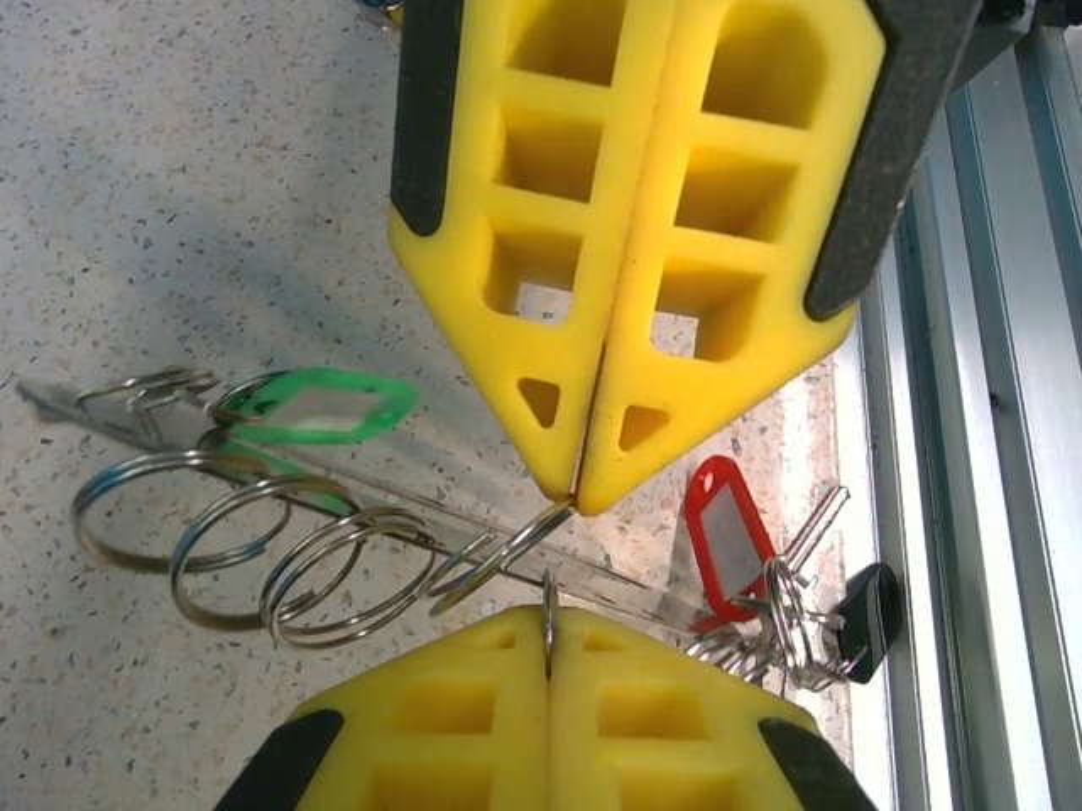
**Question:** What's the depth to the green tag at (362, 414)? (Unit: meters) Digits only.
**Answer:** 0.193

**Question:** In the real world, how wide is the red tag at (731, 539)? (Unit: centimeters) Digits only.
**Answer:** 2.0

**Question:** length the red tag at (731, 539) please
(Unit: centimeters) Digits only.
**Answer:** 4.4

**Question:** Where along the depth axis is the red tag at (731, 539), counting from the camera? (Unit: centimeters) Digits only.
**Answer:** 17.6

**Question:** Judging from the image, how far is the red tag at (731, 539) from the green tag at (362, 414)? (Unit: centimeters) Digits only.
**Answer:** 11.0

